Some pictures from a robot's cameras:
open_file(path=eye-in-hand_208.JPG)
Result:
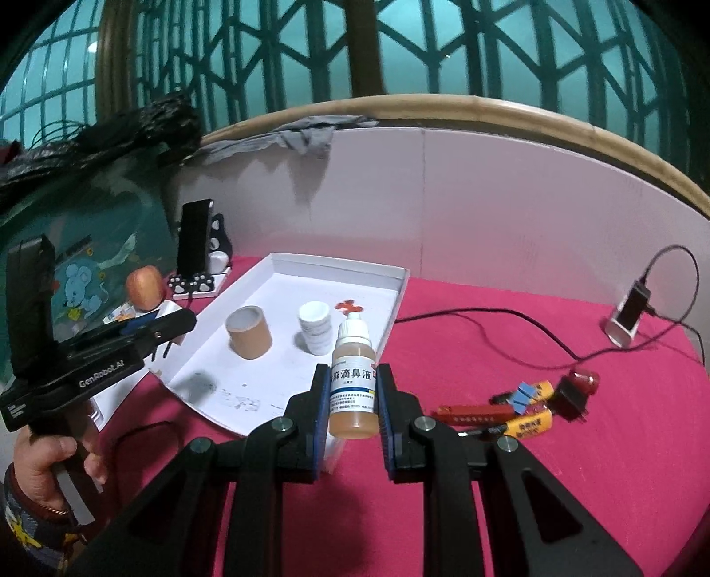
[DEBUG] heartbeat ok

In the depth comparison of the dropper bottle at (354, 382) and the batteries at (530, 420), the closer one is the dropper bottle.
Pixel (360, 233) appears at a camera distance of 0.453 m.
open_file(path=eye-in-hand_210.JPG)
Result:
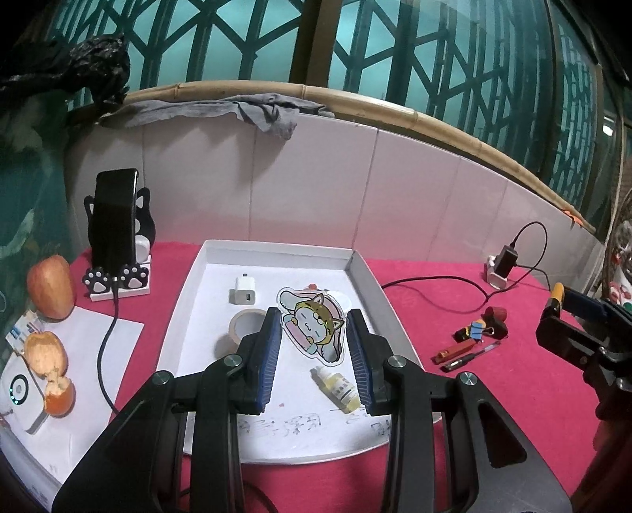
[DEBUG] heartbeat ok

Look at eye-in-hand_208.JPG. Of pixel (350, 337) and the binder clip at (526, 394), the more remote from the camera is the binder clip at (526, 394).
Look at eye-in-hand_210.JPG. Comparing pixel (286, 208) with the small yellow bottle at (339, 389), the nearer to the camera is the small yellow bottle at (339, 389).
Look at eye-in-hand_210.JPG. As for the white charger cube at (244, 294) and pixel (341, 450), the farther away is the white charger cube at (244, 294).
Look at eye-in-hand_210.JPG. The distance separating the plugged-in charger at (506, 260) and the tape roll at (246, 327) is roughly 0.554 m.
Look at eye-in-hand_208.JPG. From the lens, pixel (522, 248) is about 0.370 m away.
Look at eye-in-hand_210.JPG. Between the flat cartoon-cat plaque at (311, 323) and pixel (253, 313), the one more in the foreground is the flat cartoon-cat plaque at (311, 323).
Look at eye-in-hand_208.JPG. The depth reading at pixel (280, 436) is 0.072 m.
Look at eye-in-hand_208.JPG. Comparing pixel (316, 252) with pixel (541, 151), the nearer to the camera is pixel (541, 151).
